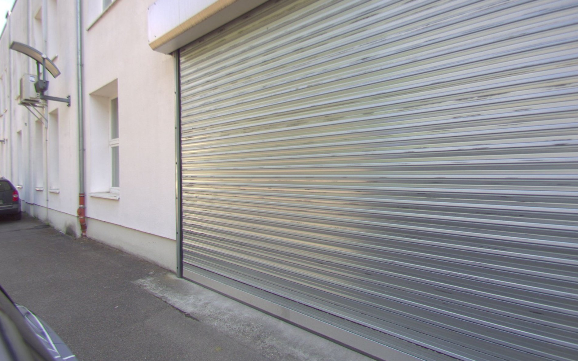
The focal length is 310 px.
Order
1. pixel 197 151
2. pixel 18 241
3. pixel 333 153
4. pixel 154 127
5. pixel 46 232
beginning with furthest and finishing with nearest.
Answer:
pixel 46 232, pixel 18 241, pixel 154 127, pixel 197 151, pixel 333 153

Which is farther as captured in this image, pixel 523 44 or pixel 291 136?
pixel 291 136

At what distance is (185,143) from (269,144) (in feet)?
5.57

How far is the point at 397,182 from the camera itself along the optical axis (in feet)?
7.53

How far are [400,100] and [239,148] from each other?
1.88m

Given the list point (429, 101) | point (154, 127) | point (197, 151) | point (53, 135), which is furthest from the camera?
point (53, 135)

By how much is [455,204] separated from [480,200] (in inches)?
5.9

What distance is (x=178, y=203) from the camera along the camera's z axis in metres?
4.37

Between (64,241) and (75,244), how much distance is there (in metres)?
0.70

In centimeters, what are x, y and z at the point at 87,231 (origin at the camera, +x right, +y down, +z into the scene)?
(-483, 119, 728)

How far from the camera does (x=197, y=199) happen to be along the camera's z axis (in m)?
4.04

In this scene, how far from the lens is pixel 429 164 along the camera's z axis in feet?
7.13

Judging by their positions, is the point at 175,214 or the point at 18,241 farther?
the point at 18,241

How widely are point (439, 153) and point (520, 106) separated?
50 cm

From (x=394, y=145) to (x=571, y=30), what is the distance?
111 cm

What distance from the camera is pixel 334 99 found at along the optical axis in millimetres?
2646

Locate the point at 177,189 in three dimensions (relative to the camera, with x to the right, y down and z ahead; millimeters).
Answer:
(-1587, 126, 4343)

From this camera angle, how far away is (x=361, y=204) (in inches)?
97.7

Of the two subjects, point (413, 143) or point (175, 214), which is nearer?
point (413, 143)

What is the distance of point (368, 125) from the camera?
2474 mm

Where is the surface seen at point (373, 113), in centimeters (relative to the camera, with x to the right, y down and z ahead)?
(68, -52, 243)

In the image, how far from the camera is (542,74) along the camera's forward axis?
5.74 ft

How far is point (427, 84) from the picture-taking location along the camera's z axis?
2153 mm
